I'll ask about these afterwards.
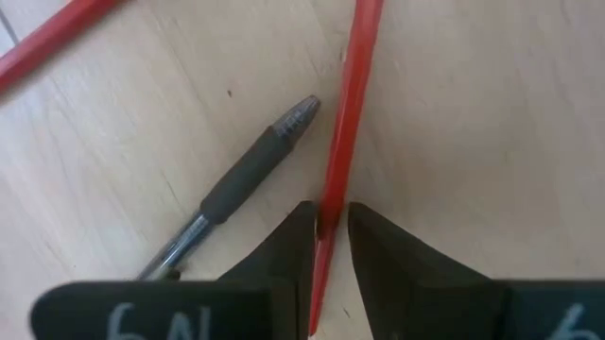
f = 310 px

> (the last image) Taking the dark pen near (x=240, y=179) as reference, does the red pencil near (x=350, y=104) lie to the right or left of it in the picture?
right
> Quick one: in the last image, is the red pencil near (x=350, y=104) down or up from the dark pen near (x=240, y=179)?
up
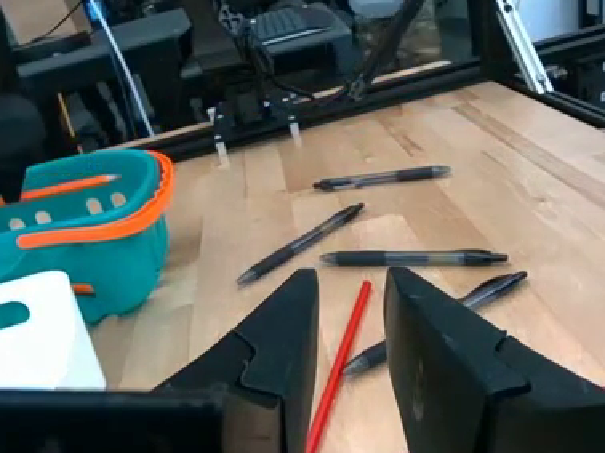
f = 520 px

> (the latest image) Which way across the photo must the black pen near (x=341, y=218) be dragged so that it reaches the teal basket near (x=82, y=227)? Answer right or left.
left
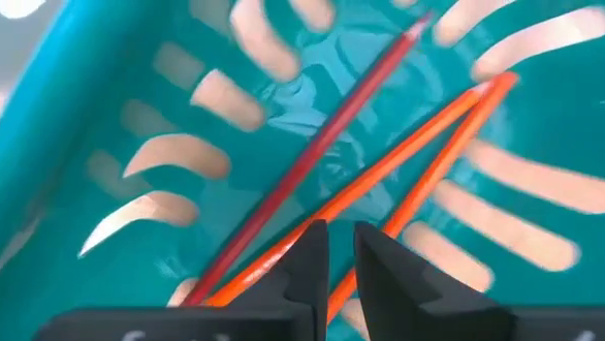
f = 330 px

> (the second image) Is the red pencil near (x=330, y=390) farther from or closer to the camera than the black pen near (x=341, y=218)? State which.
closer
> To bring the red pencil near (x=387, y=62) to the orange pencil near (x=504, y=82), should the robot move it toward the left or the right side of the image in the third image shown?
right
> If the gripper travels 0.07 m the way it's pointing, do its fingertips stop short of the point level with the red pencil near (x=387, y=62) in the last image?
nope
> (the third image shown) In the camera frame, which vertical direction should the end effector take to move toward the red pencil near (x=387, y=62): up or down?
up
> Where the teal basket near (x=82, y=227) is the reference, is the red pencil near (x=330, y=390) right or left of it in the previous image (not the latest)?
right
